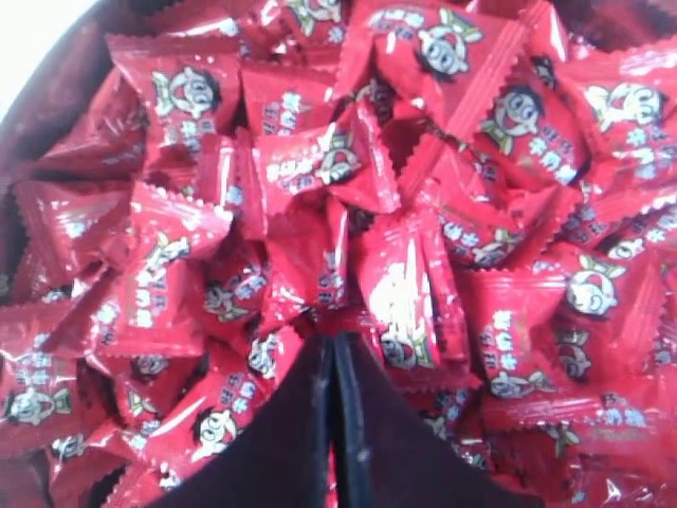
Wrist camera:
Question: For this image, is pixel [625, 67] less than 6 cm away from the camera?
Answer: Nope.

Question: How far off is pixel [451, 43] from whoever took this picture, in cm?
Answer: Close to 11.4 cm.

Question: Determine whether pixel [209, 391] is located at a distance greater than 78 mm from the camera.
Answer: Yep.

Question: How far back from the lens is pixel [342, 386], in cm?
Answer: About 9.1 cm.

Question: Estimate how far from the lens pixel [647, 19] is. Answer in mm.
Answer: 122 mm, roughly.

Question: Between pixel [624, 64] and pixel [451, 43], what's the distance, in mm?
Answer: 41 mm or so.

